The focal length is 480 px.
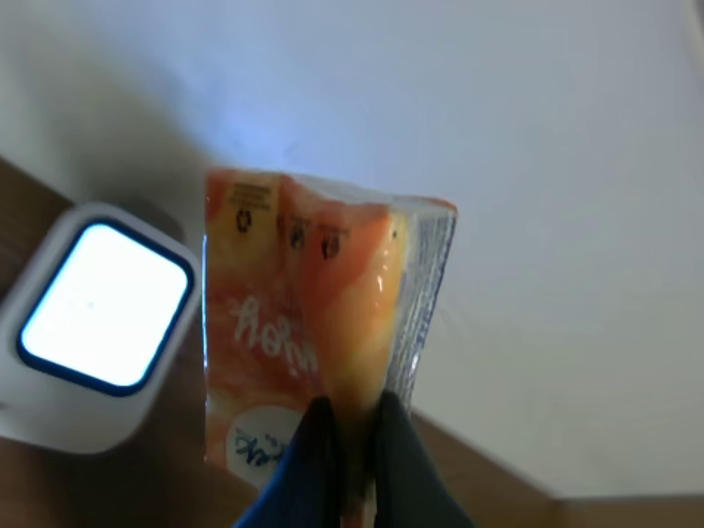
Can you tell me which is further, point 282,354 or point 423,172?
point 423,172

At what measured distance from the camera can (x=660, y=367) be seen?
1.411 feet

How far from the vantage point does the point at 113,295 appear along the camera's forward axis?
10.28 inches

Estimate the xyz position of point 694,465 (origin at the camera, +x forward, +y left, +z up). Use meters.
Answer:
(0.613, -0.442, -0.260)

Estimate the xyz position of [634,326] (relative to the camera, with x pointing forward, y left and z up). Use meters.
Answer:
(0.386, -0.229, -0.051)

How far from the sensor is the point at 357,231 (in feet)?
0.256

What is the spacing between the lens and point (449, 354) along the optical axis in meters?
0.448

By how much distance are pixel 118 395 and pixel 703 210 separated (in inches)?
14.21

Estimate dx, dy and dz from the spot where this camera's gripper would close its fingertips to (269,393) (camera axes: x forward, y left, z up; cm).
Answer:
(0.5, 1.6, 0.7)

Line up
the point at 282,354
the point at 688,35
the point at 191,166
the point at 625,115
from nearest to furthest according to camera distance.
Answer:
1. the point at 282,354
2. the point at 688,35
3. the point at 625,115
4. the point at 191,166

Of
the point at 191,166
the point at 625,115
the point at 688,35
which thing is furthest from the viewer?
the point at 191,166

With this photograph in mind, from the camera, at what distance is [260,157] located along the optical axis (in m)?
0.286

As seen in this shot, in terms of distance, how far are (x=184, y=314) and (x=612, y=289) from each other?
303 mm

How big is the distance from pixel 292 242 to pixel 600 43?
20.7 cm

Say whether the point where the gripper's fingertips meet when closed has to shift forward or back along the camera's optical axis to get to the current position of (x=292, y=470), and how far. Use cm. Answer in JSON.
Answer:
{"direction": "back", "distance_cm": 3.0}

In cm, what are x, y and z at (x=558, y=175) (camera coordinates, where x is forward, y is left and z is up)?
(27.8, -12.0, 5.2)

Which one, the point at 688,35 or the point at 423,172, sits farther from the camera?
the point at 423,172

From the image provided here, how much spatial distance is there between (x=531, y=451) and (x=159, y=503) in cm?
49.8

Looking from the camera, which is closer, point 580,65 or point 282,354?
point 282,354

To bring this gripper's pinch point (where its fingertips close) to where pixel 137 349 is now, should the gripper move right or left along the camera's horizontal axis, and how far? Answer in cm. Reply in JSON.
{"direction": "left", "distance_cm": 12.0}

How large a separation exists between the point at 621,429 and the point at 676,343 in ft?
0.641

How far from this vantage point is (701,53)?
0.744 ft

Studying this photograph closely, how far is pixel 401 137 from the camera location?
0.869ft

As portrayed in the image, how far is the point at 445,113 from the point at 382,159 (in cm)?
4.5

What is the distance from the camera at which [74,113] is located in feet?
0.891

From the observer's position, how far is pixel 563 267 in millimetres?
339

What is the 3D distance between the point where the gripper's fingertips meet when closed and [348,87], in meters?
0.194
